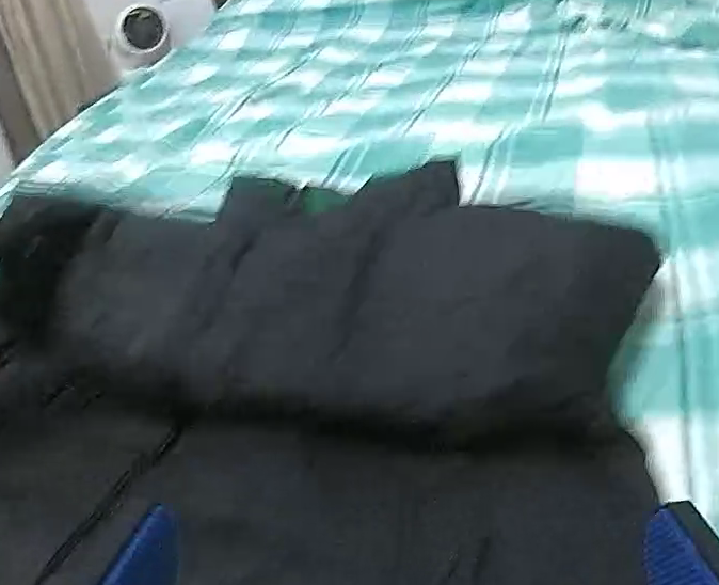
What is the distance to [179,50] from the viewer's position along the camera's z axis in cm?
162.4

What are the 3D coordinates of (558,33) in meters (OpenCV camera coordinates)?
(0.372, -0.497, 1.140)

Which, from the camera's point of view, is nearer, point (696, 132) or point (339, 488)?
point (339, 488)

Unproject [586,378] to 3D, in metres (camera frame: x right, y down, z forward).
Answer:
(0.112, 0.042, 0.309)

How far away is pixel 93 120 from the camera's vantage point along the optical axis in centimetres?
134.7

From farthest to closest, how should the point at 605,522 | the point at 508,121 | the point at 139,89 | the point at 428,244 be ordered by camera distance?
the point at 139,89
the point at 508,121
the point at 428,244
the point at 605,522

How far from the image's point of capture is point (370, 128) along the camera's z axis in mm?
838

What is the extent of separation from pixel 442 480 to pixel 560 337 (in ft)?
0.360

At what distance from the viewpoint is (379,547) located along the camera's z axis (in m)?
0.247

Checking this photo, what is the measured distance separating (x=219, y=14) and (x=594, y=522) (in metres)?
1.755

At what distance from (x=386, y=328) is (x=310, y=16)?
1364 millimetres

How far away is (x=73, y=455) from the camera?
338 mm

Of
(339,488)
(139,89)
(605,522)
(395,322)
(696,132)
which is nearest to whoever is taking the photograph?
(605,522)

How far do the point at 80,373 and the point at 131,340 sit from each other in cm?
4.6

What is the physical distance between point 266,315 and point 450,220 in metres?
0.161

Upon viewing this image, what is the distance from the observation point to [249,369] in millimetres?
349

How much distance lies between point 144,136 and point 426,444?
929 mm

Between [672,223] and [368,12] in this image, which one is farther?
[368,12]

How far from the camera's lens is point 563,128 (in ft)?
2.257

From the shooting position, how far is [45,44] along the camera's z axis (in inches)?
85.12

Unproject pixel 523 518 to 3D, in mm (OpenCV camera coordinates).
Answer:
(65, 90, 246)

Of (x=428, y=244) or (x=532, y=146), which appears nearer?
(x=428, y=244)

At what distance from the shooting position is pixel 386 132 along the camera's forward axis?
80.3 cm
